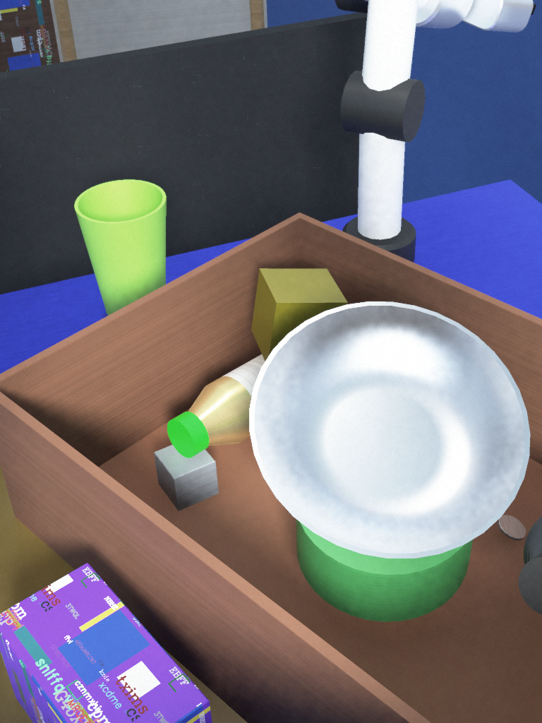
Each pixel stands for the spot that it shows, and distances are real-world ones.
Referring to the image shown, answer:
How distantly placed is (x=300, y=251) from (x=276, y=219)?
0.532m

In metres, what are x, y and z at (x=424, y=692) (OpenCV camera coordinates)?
(0.090, 0.193, 0.579)

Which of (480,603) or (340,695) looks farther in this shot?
(480,603)

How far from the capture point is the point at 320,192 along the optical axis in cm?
133.5

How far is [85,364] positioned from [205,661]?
22.5 cm

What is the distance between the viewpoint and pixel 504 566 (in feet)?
2.135

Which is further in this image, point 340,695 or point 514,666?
point 514,666

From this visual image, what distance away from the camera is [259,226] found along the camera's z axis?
4.366 ft

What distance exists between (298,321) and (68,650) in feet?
0.912

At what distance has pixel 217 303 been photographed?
76.3 cm

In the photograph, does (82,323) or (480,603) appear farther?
(82,323)

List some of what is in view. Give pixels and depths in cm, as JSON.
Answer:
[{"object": "coin", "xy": [512, 527], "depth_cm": 66.9}, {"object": "cube", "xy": [185, 476], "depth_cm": 68.7}]

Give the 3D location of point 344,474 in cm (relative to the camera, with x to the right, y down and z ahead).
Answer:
(4.4, 6.8, 59.4)

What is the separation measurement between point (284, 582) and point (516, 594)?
149 mm

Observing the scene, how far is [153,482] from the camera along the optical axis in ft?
2.382

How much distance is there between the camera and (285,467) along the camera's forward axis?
1.906ft

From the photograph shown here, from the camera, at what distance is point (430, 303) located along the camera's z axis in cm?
73.1

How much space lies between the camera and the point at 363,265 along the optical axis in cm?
76.4
